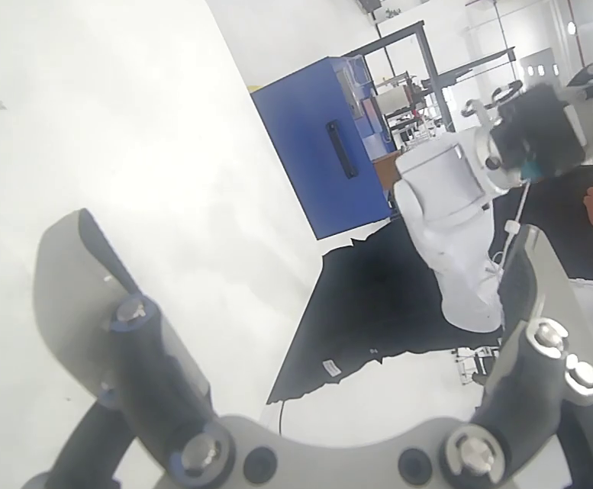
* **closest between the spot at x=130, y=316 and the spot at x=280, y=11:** the spot at x=130, y=316
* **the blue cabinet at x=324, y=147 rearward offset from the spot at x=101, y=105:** 458 millimetres
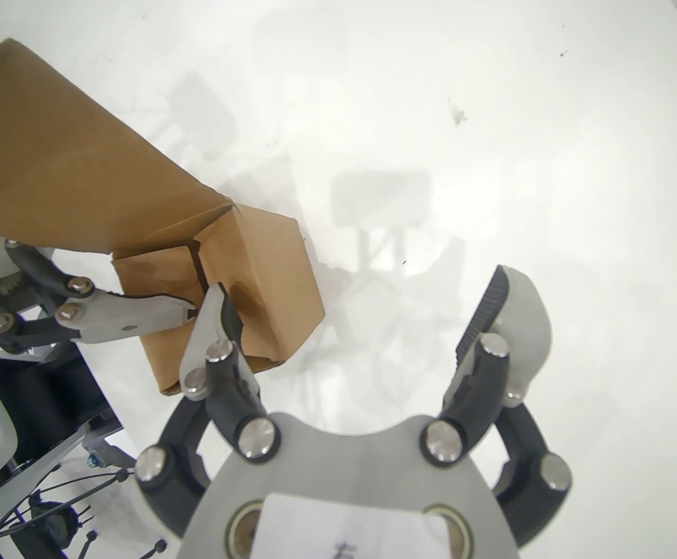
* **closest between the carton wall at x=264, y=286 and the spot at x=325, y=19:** the carton wall at x=264, y=286
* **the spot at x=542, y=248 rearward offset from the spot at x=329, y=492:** 117 millimetres
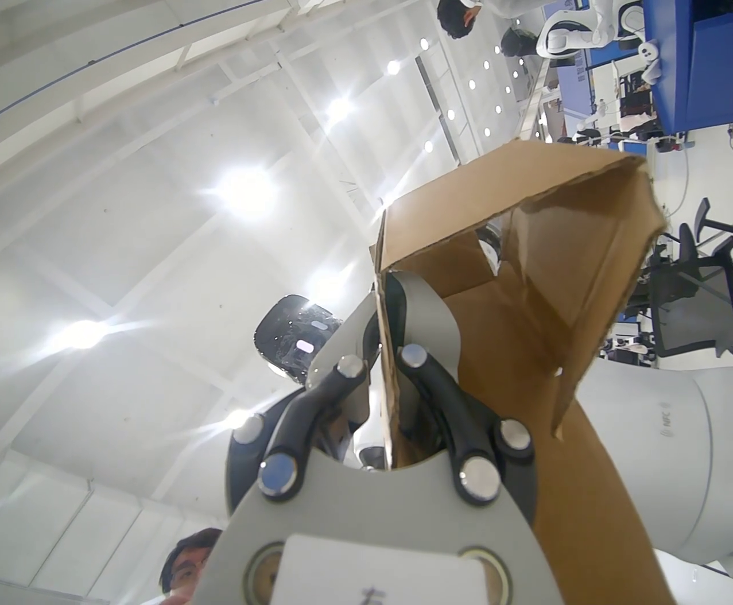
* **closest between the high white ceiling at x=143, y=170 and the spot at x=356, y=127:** the high white ceiling at x=143, y=170
